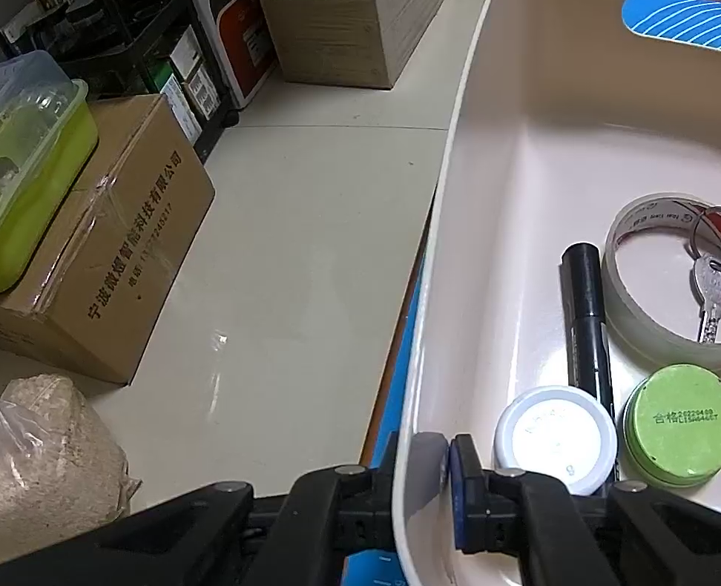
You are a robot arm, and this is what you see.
depth from camera for the spot at (614,168)
In cm, please. Roughly is fine. About 28 cm.
Please give distance of the spot at (614,168) from the spot at (436,59). In cm, please. Roughly is fine. About 91 cm.
Estimate the camera's range to the spot at (617,425). In cm, please. Roughly is fine. About 20 cm.
